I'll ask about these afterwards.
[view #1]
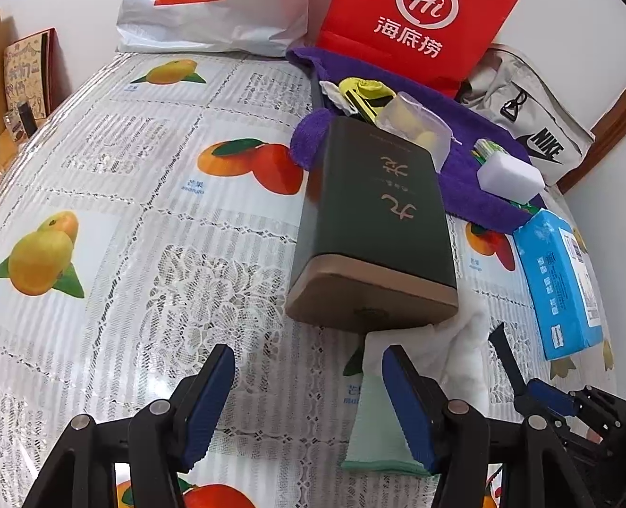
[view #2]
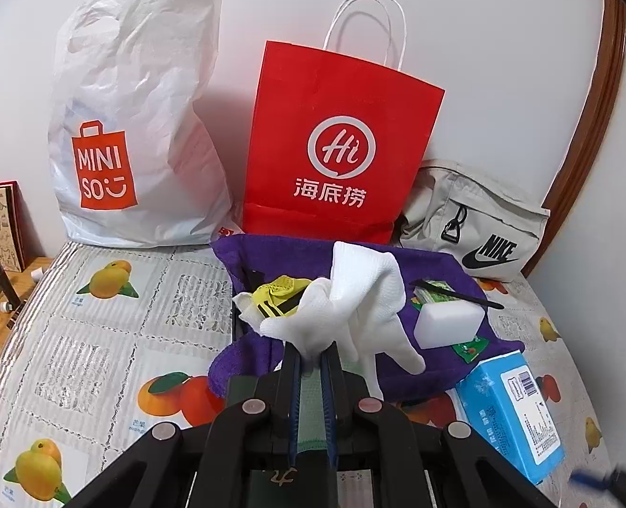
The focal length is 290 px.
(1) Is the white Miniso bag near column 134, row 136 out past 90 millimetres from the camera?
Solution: yes
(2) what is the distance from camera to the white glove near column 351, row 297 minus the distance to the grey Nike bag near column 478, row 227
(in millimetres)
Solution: -298 millimetres
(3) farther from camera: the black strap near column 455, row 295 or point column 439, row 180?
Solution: point column 439, row 180
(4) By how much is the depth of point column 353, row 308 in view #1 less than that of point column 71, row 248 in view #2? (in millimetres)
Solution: 167 millimetres
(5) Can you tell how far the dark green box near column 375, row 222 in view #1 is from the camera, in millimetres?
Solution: 134 millimetres
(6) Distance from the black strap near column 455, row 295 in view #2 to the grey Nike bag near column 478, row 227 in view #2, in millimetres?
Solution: 152 millimetres
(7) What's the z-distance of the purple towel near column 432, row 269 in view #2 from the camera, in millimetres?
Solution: 425 millimetres
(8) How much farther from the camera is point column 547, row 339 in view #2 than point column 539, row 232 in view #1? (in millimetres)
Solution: 155 millimetres
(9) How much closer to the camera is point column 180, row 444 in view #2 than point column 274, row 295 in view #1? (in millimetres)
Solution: 108 millimetres
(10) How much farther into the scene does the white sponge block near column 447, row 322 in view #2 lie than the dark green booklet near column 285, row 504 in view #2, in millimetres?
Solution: 169 millimetres
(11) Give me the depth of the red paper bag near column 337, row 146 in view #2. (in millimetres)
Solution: 342 millimetres
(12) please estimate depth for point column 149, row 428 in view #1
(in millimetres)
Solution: 58 millimetres
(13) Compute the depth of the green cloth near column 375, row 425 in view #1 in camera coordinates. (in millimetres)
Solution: 135 millimetres
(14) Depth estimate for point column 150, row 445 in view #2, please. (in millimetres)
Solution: 53 millimetres
